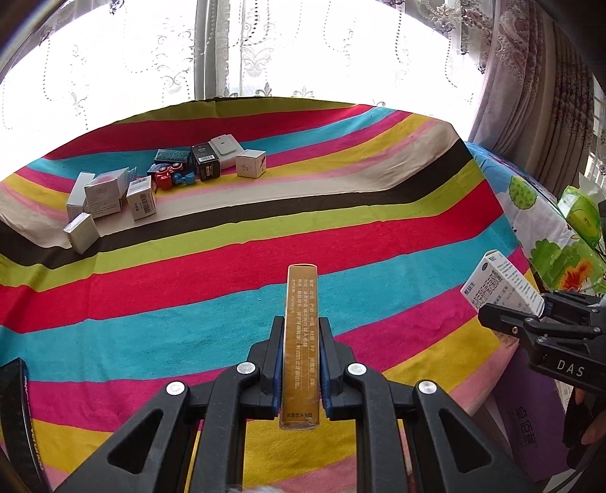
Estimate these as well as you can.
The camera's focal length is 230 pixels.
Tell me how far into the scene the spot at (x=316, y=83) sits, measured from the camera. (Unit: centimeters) 46.4
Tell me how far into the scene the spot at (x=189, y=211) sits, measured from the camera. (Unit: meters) 0.297
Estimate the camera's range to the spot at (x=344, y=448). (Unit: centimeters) 11.2
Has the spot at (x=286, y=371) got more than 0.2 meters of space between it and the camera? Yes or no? no
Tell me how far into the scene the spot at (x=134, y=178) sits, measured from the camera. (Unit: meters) 0.308
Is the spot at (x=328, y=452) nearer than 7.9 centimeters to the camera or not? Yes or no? no
